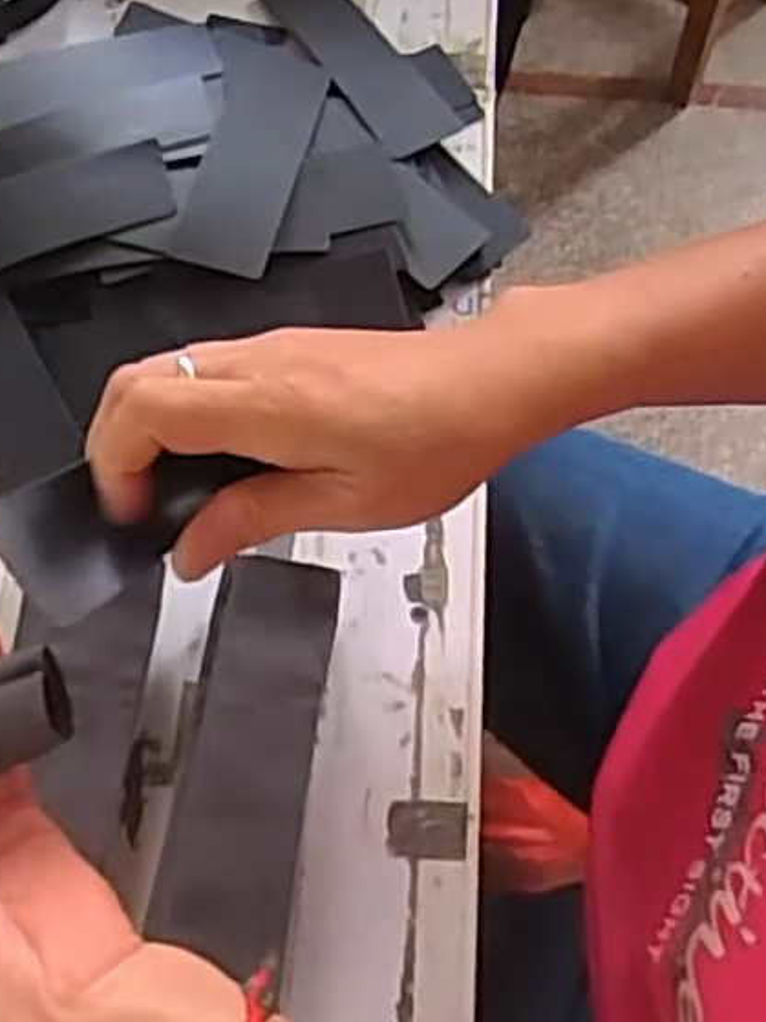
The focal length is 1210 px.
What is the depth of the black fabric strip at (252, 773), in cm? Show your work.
Opposite edges: (292, 561), (212, 965)
Actual span ≈ 15.9 cm
Span in pixels = √((292 - 212)² + (965 - 561)²) = 412 px
Distance from the camera = focal length · actual span / span in pixels = 1210 · 15.9 / 412 = 46.7 cm
